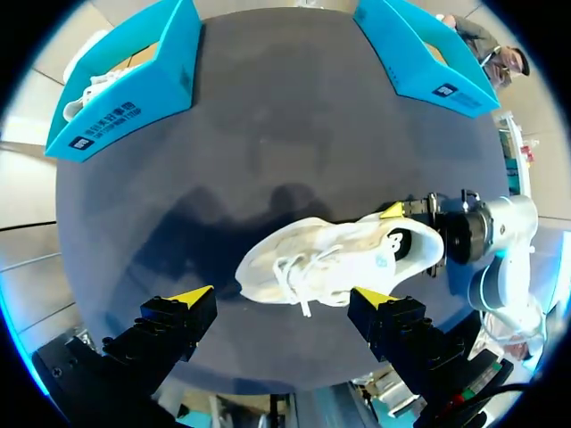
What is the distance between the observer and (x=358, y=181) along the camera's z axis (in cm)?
28.8

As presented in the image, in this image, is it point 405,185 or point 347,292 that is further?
point 405,185

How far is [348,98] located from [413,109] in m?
0.17

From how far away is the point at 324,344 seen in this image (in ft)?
0.99

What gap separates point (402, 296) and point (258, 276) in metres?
0.30

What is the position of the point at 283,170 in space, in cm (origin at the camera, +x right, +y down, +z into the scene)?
(-0.1, -7.2, 28.1)

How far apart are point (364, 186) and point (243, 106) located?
0.797ft

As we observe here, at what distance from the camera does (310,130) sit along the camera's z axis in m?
0.28

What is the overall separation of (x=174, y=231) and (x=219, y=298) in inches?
5.34

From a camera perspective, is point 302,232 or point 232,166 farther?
point 232,166

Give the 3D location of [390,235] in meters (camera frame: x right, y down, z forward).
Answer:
(0.160, 0.027, 0.252)

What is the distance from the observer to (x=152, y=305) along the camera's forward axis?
6.5cm

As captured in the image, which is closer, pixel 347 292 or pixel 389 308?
pixel 389 308

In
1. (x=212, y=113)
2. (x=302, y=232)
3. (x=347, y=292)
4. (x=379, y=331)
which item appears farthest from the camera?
(x=212, y=113)

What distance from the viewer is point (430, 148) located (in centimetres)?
29.3

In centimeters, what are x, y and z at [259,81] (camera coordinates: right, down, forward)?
(-4.4, -24.2, 26.9)

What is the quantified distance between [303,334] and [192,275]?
22.6 centimetres

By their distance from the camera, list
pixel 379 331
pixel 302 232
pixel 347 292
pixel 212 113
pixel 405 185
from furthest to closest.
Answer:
pixel 405 185 → pixel 212 113 → pixel 302 232 → pixel 347 292 → pixel 379 331

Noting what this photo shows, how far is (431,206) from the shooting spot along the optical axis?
22.4 centimetres

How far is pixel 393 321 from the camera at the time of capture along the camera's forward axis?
54 millimetres

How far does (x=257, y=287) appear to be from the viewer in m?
0.23

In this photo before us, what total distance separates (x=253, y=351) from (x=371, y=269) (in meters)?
0.28

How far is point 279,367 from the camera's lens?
0.30 meters
